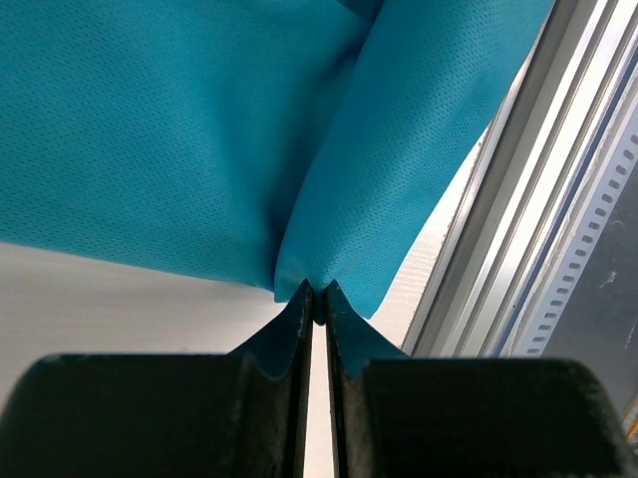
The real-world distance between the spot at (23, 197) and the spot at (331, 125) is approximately 9.8 cm.
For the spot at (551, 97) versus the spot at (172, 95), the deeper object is the spot at (551, 97).
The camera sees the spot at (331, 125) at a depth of 13.9 cm.
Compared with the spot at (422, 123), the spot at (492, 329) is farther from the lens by 14.8 cm.
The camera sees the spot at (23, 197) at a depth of 11.1 cm.
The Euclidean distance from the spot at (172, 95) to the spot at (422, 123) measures 8.1 cm.
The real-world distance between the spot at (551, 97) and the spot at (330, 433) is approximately 23.6 cm.
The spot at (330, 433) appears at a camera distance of 22.7 cm.
